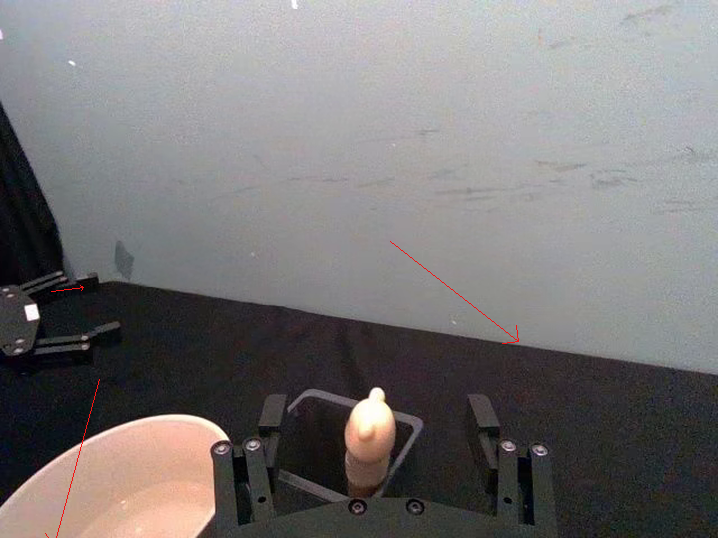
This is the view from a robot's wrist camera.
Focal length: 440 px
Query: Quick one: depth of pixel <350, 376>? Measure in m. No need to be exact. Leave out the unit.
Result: 0.45
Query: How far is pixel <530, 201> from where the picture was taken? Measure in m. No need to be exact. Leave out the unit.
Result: 0.40
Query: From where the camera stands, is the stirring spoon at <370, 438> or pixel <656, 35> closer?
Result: stirring spoon at <370, 438>
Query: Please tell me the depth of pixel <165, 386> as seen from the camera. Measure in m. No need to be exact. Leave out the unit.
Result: 0.47
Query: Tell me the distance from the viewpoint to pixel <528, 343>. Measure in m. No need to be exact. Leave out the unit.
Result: 0.46
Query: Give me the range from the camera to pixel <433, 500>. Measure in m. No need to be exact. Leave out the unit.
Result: 0.30
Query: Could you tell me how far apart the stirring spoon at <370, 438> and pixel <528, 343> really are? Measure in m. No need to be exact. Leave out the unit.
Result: 0.36
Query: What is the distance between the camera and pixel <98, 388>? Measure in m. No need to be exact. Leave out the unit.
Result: 0.49
